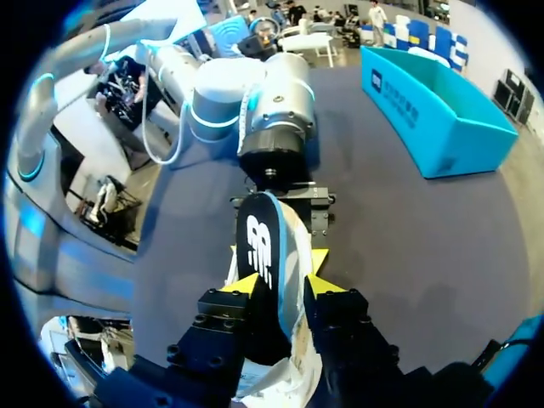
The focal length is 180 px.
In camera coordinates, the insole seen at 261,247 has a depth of 13 centimetres.
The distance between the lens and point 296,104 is 21 centimetres.
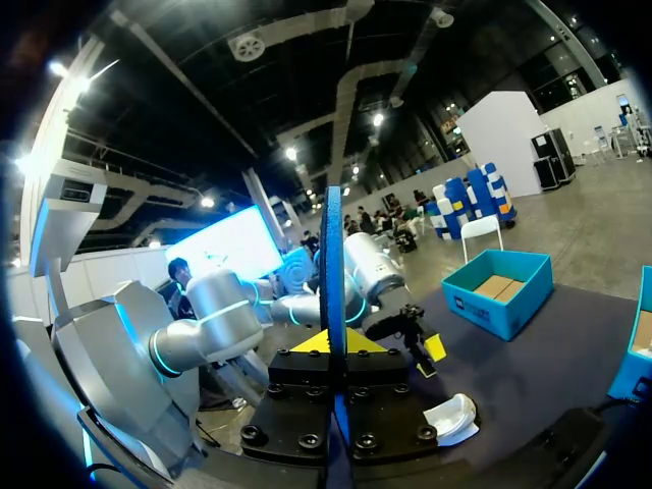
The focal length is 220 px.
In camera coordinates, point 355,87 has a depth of 445 centimetres.
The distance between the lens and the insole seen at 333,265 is 9 centimetres.
